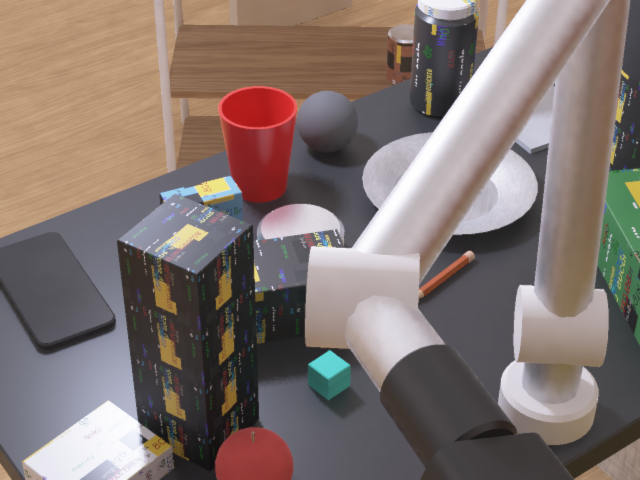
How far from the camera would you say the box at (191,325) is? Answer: 0.95 meters
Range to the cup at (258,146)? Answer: 1.28 meters
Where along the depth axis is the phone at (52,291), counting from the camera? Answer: 1.21 meters
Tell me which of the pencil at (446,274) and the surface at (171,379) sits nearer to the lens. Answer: the surface at (171,379)
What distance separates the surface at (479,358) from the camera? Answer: 1.15 meters
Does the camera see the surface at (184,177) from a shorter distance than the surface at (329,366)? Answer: no
